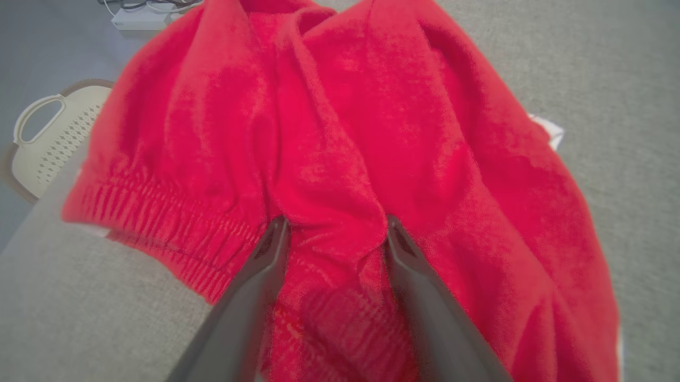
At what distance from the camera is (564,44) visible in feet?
0.418

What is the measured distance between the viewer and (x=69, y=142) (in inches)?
4.97

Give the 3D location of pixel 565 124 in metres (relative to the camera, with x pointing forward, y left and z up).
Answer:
(0.107, -0.096, 0.034)

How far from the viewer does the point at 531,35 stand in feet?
0.425

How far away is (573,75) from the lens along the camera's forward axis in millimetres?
119

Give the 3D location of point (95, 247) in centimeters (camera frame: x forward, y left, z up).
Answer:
(10.1, 9.8, -1.7)

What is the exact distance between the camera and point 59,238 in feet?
0.340

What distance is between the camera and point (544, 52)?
0.124 m

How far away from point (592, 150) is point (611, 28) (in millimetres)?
96

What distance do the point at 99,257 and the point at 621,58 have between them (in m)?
0.260

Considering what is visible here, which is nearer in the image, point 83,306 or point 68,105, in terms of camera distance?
point 83,306

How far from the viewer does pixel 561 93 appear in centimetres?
11.4

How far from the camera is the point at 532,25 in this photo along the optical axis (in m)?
0.133

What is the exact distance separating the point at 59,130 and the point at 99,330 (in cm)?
11.5

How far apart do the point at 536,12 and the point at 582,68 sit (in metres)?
0.045

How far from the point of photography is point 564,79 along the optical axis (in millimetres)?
117

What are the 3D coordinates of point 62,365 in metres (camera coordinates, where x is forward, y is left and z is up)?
(0.087, 0.100, -0.058)

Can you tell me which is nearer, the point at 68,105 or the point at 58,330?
the point at 58,330

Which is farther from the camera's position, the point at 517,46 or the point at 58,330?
the point at 517,46

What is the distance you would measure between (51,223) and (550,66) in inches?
9.44
